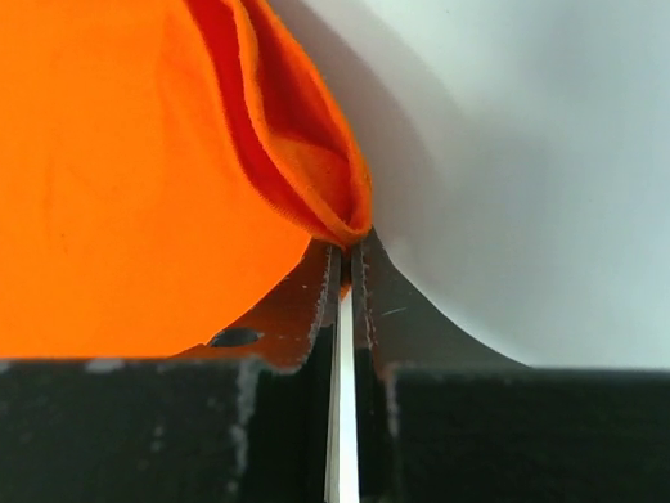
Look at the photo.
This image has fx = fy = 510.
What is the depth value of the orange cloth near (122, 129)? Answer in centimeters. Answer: 24.9 centimeters
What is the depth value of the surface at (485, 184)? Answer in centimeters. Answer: 14.8 centimeters
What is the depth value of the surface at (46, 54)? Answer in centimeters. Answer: 26.6 centimeters
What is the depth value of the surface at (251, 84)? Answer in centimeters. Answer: 17.6 centimeters
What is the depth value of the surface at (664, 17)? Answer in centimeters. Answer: 11.5 centimeters
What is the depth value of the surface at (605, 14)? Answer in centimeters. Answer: 12.2 centimeters
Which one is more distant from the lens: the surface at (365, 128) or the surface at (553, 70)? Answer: The surface at (365, 128)
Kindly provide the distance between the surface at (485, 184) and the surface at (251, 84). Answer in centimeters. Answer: 8.8 centimeters
